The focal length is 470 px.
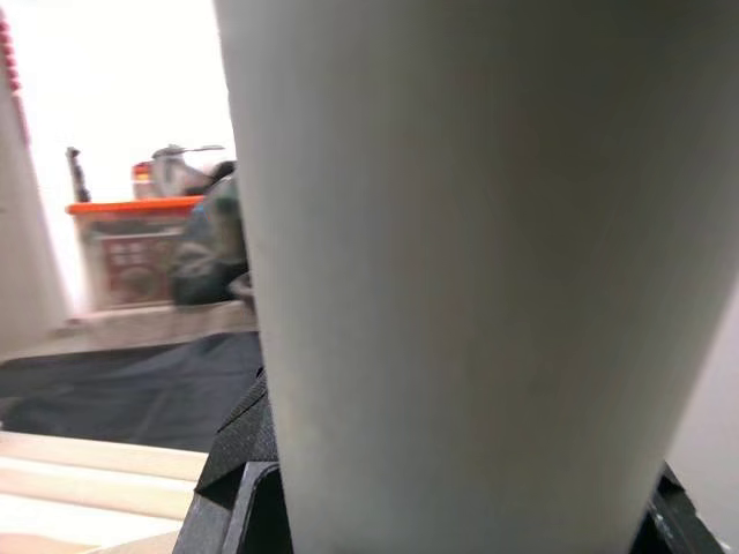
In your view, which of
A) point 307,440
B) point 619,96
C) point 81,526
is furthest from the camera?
point 81,526

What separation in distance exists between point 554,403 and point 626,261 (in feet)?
0.055

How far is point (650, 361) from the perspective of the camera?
4.9cm

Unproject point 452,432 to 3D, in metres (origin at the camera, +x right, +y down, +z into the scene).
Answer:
(0.009, 0.018, 0.052)

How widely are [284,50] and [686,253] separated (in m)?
0.042

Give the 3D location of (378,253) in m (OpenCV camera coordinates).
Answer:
(0.001, -0.002, 0.045)

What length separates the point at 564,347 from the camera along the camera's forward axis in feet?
0.152

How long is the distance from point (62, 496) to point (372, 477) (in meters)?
0.522

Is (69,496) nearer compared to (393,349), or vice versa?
(393,349)

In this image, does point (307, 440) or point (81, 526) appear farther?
point (81, 526)

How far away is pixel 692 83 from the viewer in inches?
1.49

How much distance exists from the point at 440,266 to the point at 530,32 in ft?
0.068

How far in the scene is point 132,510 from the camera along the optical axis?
42.2 cm

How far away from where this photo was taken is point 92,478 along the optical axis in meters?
0.464

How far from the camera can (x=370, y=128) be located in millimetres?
41

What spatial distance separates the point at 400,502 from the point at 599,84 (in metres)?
0.050

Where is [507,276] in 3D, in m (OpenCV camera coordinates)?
(0.013, 0.000, 0.043)

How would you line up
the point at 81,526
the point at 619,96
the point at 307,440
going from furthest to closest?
the point at 81,526 > the point at 307,440 > the point at 619,96

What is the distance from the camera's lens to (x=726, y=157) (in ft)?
0.136

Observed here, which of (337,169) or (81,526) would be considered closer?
(337,169)

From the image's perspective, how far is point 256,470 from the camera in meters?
0.066

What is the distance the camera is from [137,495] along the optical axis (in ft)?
1.434

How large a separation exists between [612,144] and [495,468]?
0.037 meters
